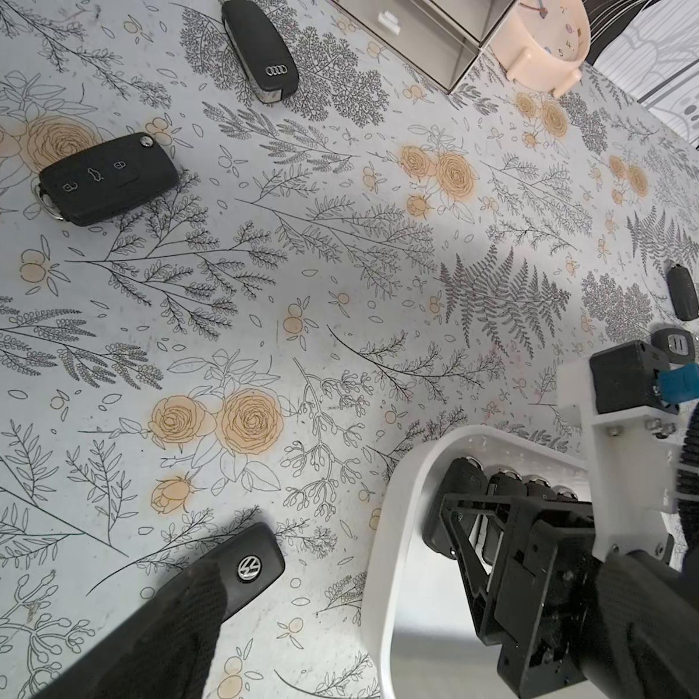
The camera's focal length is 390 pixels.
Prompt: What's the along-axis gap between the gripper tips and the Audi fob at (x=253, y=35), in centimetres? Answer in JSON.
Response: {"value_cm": 27.4}

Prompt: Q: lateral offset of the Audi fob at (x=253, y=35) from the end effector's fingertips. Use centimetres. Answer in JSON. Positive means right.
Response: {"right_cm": -10.5}

